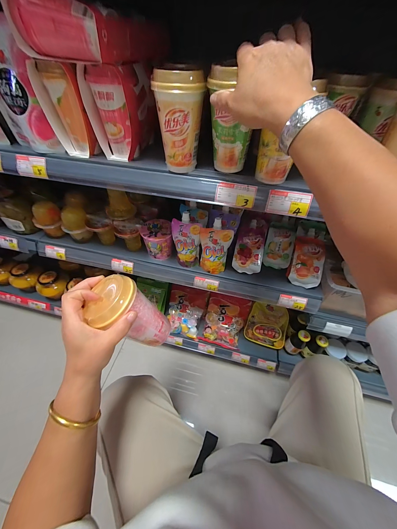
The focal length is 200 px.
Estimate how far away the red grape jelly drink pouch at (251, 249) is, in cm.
59.1
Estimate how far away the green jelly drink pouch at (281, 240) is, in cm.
61.1
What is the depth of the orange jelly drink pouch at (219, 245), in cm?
53.4
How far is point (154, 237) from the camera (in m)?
0.56
